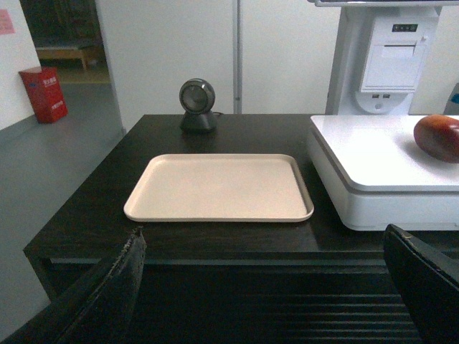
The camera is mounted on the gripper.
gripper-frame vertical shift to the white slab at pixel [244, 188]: down: 8 inches
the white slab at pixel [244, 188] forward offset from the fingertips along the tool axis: 14 inches
